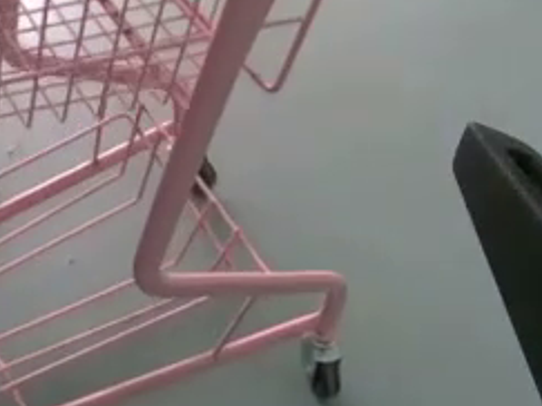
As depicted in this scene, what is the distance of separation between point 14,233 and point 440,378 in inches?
26.29

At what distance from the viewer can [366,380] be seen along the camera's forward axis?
1.101 metres

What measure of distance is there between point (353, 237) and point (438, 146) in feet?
0.923

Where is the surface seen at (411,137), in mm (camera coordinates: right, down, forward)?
(246, -122, 1417)

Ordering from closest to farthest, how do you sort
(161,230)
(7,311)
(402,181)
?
(161,230), (7,311), (402,181)

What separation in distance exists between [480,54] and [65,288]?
3.244 feet

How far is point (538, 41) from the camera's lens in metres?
1.648

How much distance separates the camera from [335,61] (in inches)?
59.31

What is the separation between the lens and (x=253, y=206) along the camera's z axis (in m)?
1.255

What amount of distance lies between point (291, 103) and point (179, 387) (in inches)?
23.95

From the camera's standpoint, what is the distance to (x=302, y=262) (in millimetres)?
1206

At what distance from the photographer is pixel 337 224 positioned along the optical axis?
4.150ft

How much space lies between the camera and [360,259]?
1.229 metres

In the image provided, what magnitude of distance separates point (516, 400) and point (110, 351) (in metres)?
0.572

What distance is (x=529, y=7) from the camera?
67.48 inches

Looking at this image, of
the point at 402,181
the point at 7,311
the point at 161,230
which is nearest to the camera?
the point at 161,230

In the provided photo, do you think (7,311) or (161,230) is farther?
(7,311)

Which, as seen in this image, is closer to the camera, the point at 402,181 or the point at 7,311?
the point at 7,311

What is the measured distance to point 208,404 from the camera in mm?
1028

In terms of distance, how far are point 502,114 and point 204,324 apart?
75.5 centimetres

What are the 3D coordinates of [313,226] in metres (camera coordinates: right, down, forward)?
(0.062, 0.038, 1.252)

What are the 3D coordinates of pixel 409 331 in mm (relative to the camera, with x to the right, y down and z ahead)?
(196, 190, 1164)
